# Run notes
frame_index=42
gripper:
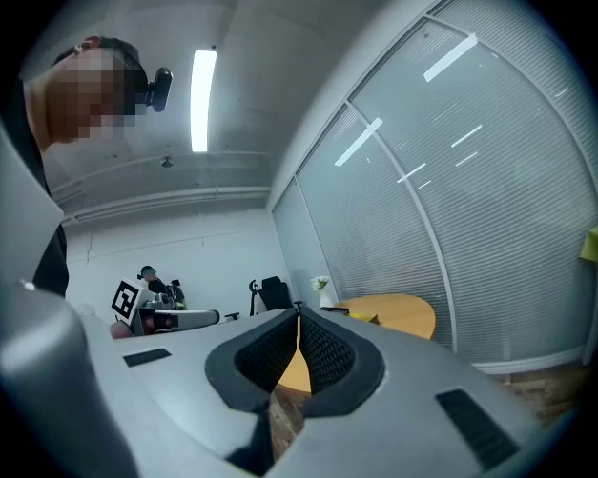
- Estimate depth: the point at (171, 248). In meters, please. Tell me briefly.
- 2.01 metres or so.
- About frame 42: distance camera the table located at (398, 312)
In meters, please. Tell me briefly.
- Somewhere near 0.64 metres.
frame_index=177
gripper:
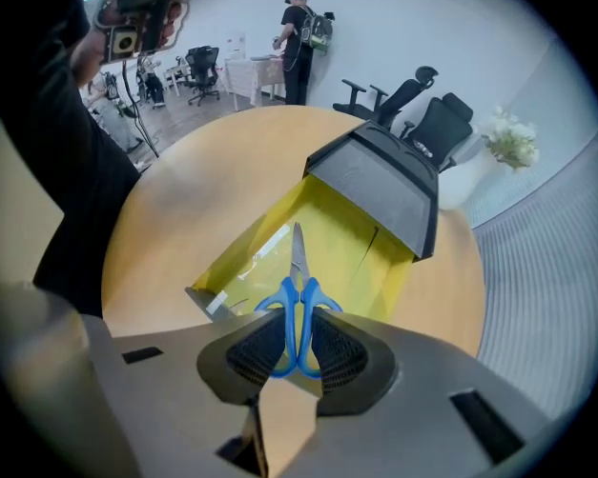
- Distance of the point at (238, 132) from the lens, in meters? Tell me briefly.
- Estimated at 0.28 metres.
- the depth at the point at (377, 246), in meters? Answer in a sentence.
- I'd estimate 0.21 metres.
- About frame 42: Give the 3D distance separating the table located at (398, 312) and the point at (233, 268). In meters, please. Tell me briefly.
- Close to 2.43 metres.
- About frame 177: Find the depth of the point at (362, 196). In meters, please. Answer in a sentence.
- That's 0.18 metres.
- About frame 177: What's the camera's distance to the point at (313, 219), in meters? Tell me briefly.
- Around 0.21 metres.
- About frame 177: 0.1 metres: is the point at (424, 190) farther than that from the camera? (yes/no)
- Yes
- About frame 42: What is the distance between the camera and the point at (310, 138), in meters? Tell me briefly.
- Around 1.51 metres.
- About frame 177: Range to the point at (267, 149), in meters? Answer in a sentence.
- Its depth is about 0.27 metres.
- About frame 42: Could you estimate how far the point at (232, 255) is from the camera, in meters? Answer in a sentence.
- It's 2.44 metres away.
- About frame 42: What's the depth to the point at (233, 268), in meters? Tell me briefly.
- Looks like 2.38 metres.
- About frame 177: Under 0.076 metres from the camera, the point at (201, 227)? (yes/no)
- No
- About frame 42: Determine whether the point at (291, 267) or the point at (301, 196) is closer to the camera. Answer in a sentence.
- The point at (301, 196) is nearer.
